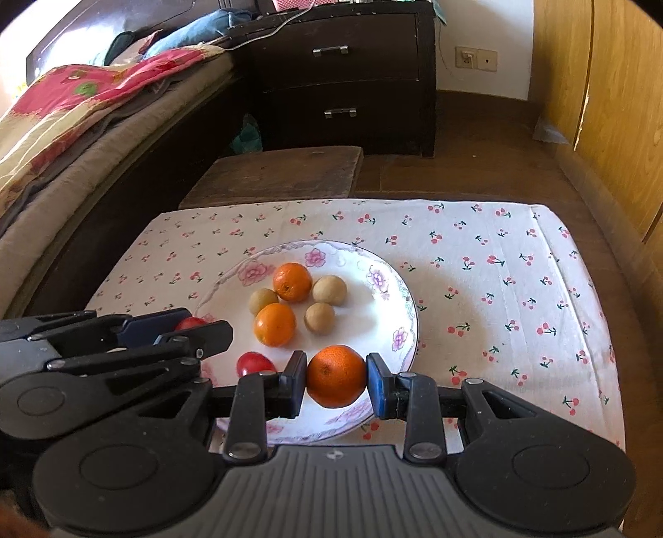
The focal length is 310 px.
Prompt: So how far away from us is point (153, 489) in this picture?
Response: It's 3.9 cm away.

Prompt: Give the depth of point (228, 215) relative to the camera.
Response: 39.3 cm from the camera.

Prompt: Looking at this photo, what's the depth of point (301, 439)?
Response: The camera is 17.4 cm from point (301, 439).

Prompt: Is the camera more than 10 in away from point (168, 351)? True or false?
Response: False

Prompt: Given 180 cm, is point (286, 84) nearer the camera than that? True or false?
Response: True

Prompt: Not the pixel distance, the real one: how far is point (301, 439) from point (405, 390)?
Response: It's about 10.5 cm.

